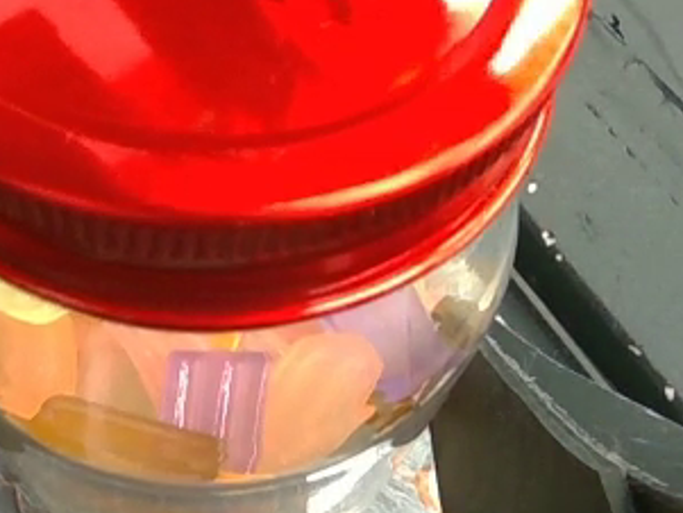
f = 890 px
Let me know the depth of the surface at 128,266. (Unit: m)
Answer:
0.061 m.
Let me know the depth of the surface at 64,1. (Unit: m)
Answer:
0.064 m.
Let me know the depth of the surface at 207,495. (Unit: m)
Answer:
0.092 m.
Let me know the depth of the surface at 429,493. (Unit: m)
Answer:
0.191 m.
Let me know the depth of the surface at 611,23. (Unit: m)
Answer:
0.259 m.
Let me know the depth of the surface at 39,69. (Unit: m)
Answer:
0.061 m.
